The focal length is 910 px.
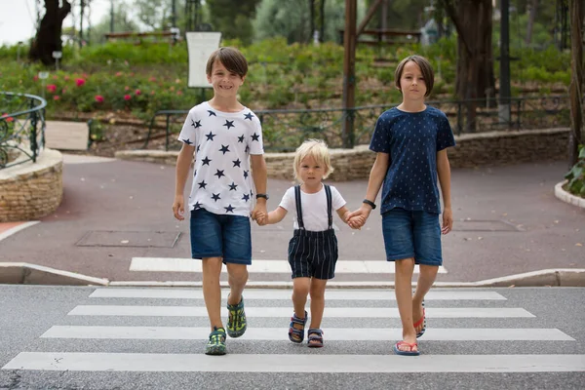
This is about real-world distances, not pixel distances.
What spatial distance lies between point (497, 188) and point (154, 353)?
12422 millimetres

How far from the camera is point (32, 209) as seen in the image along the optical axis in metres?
12.0

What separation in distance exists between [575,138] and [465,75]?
8.71 m

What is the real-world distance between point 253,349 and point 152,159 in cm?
1390

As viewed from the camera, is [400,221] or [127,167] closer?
[400,221]

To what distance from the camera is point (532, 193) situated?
52.5ft

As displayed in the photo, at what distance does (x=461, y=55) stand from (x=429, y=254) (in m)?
20.4

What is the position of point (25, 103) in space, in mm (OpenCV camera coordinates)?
(-5734, -1960, 19672)

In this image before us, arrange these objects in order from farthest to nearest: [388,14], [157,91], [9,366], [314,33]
[388,14] > [314,33] > [157,91] > [9,366]

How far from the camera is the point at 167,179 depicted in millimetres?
16453

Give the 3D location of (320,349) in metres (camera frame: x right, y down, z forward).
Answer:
(0.18, 1.01, 6.01)

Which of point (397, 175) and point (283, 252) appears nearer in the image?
point (397, 175)

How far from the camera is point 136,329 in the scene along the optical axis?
6.66 meters

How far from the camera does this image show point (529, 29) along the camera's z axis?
74.2m

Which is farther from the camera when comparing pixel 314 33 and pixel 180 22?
pixel 180 22

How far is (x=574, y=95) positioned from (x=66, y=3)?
20439 mm

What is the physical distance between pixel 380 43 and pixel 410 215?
2951 cm

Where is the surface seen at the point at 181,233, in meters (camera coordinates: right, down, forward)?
(-1.37, 0.48, 11.31)

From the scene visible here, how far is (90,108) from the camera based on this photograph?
923 inches

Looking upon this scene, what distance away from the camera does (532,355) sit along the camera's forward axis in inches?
232

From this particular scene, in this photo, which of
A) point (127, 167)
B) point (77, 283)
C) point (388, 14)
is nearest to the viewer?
point (77, 283)

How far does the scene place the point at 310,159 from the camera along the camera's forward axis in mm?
5734

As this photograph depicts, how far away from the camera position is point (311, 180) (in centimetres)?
577
